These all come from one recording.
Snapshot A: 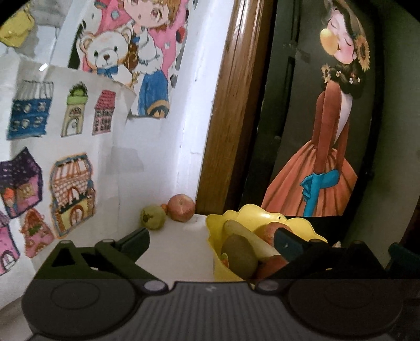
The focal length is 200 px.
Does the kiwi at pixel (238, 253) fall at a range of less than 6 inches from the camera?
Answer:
No
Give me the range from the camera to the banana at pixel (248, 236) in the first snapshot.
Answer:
Around 11.0 inches
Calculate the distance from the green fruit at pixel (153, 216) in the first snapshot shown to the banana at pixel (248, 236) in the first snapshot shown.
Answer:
Around 8.3 inches
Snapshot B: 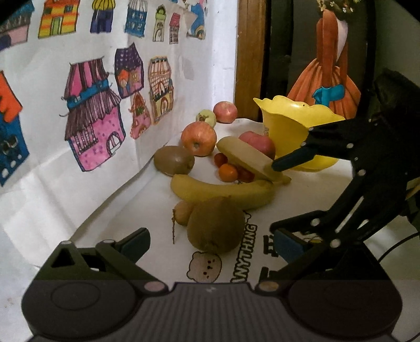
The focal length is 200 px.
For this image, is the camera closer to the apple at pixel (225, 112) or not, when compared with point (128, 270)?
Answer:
No
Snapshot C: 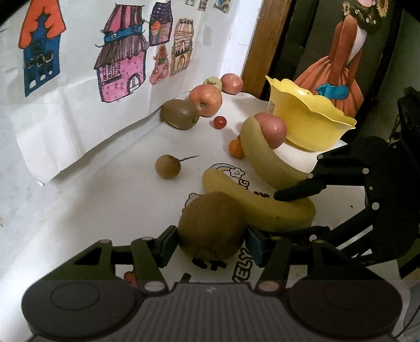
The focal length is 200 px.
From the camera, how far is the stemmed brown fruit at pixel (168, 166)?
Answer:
Around 8.3 inches
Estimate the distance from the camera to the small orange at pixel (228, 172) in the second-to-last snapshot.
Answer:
Around 11.6 inches
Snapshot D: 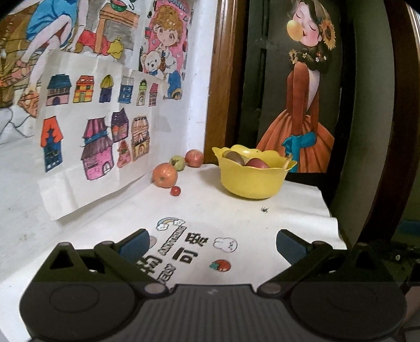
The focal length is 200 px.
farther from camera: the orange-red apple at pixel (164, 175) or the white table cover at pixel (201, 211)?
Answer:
The orange-red apple
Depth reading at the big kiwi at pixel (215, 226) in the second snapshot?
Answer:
Around 6.9 inches
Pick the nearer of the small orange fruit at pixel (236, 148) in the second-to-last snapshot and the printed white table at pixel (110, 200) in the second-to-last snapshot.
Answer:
The printed white table
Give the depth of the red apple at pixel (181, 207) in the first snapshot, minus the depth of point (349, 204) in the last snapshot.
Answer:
-31.2 inches
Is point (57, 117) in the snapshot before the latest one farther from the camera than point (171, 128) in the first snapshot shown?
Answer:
No
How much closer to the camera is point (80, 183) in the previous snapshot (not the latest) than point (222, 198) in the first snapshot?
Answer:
12.5 inches
